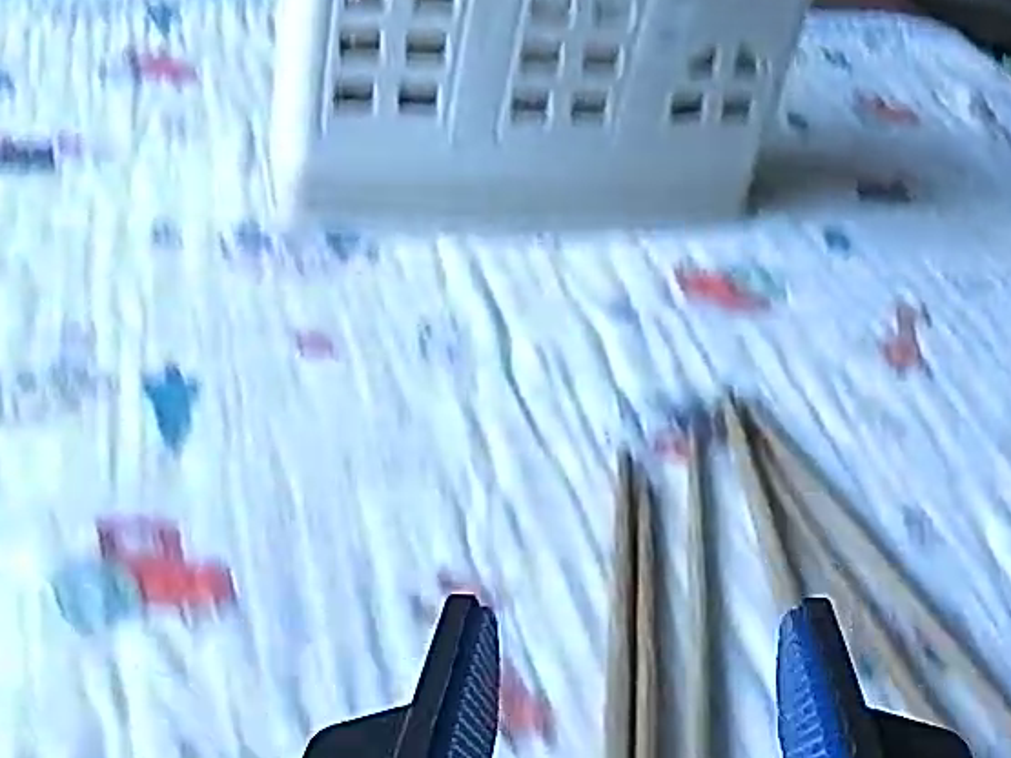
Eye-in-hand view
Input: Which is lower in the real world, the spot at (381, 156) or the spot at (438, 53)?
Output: The one that's lower is the spot at (381, 156).
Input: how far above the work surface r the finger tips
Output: To bring its tips level with the work surface, the hand must descend 121 mm.
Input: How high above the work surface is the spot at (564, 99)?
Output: The spot at (564, 99) is 57 mm above the work surface.
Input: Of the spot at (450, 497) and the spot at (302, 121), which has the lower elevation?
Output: The one that's lower is the spot at (450, 497).
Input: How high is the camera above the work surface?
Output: The lens's height over the work surface is 226 mm.
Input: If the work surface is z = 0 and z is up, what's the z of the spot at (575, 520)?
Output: Measured up from the work surface, the spot at (575, 520) is at 0 mm.
